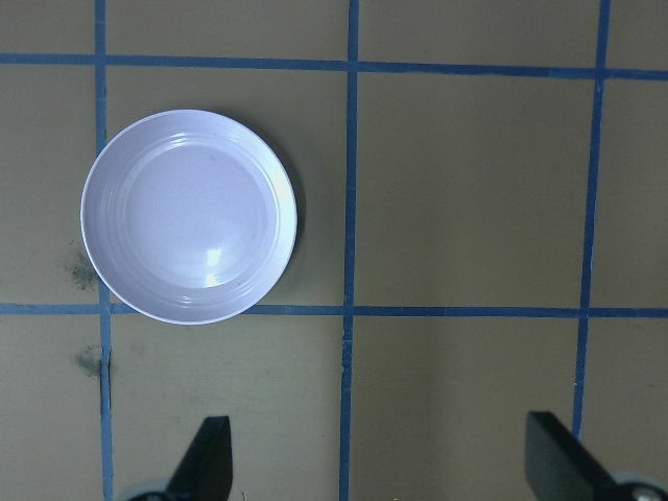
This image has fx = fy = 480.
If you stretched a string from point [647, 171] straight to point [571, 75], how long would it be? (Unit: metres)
0.125 m

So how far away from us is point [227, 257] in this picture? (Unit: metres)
0.477 m

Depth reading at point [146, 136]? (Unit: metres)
0.453 m

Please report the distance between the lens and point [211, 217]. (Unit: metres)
0.474 m

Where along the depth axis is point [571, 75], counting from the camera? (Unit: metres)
0.476 m

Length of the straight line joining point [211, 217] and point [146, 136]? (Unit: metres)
0.096 m

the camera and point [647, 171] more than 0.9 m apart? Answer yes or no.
no

